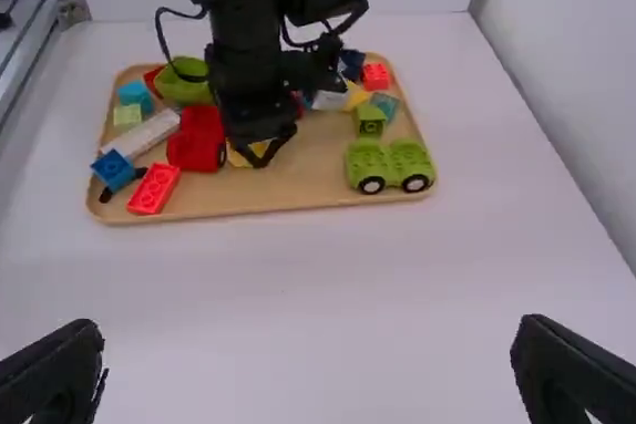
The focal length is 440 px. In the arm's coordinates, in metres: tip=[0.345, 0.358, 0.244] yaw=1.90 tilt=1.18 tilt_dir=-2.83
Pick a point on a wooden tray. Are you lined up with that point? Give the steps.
Wooden tray: at (304, 177)
Spot straight below the gripper: below the image
Gap right in the image ≈ 0.004 m
Gap up in the image ≈ 0.293 m
Image right, in the arm's axes = (cos(yaw), sin(yaw)) = (cos(1.90), sin(1.90)) = (-0.323, 0.946)
Image up, in the arm's axes = (-sin(yaw), cos(yaw)) = (-0.946, -0.323)
Move = gap right × image right + gap up × image up = 0.004 × (-0.323, 0.946) + 0.293 × (-0.946, -0.323) = (-0.278, -0.091) m
Goal = tip + move = (0.345, 0.358) + (-0.278, -0.091) = (0.067, 0.267) m
Length of the move = √((-0.278)² + (-0.091)²) = 0.293 m
Lined up (within 0.02 m)? 0.293 ≥ 0.02, so no
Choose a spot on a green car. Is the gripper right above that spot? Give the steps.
Green car: at (376, 166)
Spot straight below the gripper: below the image
Gap right in the image ≈ 0.082 m
Gap up in the image ≈ 0.288 m
Image right, in the arm's axes = (cos(yaw), sin(yaw)) = (cos(1.90), sin(1.90)) = (-0.323, 0.946)
Image up, in the arm's axes = (-sin(yaw), cos(yaw)) = (-0.946, -0.323)
Move = gap right × image right + gap up × image up = 0.082 × (-0.323, 0.946) + 0.288 × (-0.946, -0.323) = (-0.299, -0.015) m
Goal = tip + move = (0.345, 0.358) + (-0.299, -0.015) = (0.046, 0.343) m
Length of the move = √((-0.299)² + (-0.015)²) = 0.299 m
Lined up (within 0.02 m)? 0.299 ≥ 0.02, so no
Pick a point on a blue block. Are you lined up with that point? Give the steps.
Blue block: at (112, 168)
Spot straight below the gripper: below the image
Gap right in the image ≈ -0.199 m
Gap up in the image ≈ 0.277 m
Image right, in the arm's axes = (cos(yaw), sin(yaw)) = (cos(1.90), sin(1.90)) = (-0.323, 0.946)
Image up, in the arm's axes = (-sin(yaw), cos(yaw)) = (-0.946, -0.323)
Move = gap right × image right + gap up × image up = -0.199 × (-0.323, 0.946) + 0.277 × (-0.946, -0.323) = (-0.198, -0.278) m
Goal = tip + move = (0.345, 0.358) + (-0.198, -0.278) = (0.147, 0.080) m
Length of the move = √((-0.198)² + (-0.278)²) = 0.341 m
Lined up (within 0.02 m)? 0.341 ≥ 0.02, so no
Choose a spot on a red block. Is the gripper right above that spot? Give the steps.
Red block: at (154, 190)
Spot straight below the gripper: below the image
Gap right in the image ≈ -0.153 m
Gap up in the image ≈ 0.258 m
Image right, in the arm's axes = (cos(yaw), sin(yaw)) = (cos(1.90), sin(1.90)) = (-0.323, 0.946)
Image up, in the arm's axes = (-sin(yaw), cos(yaw)) = (-0.946, -0.323)
Move = gap right × image right + gap up × image up = -0.153 × (-0.323, 0.946) + 0.258 × (-0.946, -0.323) = (-0.195, -0.228) m
Goal = tip + move = (0.345, 0.358) + (-0.195, -0.228) = (0.150, 0.130) m
Length of the move = √((-0.195)² + (-0.228)²) = 0.300 m
Lined up (within 0.02 m)? 0.300 ≥ 0.02, so no
